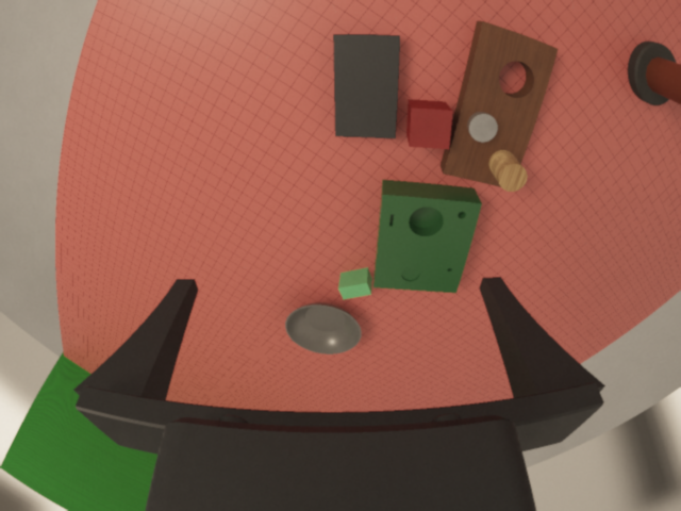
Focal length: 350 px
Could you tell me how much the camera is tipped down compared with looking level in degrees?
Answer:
52°
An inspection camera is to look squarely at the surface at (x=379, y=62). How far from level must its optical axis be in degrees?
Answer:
90°
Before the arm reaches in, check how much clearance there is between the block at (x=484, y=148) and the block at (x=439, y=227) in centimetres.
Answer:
2.1 centimetres
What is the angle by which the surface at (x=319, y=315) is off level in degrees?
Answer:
0°
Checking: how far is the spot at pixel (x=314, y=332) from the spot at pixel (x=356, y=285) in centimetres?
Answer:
17.9 centimetres
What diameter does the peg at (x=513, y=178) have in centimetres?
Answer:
3.6 centimetres
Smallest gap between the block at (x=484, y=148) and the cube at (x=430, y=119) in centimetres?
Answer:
0.7 centimetres
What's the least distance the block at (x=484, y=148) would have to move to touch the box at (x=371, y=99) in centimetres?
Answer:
6.7 centimetres
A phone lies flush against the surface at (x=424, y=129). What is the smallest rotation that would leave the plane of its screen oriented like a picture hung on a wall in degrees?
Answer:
90°
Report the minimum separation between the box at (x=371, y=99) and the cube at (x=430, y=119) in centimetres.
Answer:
1.4 centimetres
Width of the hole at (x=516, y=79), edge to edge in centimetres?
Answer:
4.5 centimetres
